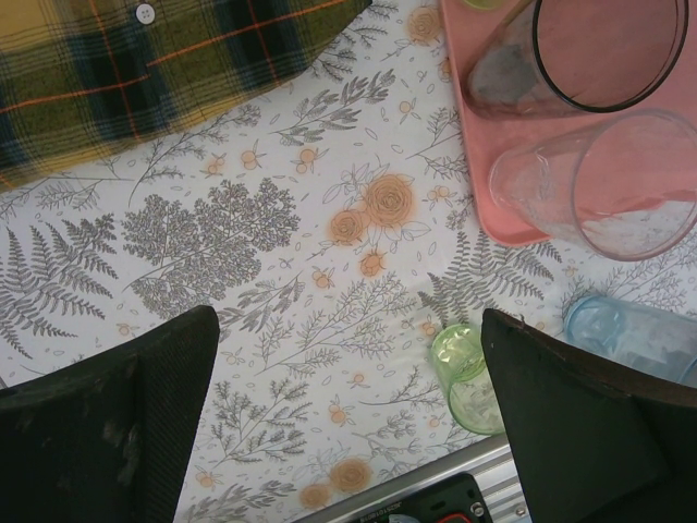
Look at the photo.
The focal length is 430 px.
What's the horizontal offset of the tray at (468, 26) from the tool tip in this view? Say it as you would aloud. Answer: Right by nine centimetres.
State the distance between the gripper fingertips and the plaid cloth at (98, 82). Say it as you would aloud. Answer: Twenty-eight centimetres.
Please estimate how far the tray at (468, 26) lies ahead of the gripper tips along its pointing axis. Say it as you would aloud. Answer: Twenty-eight centimetres.
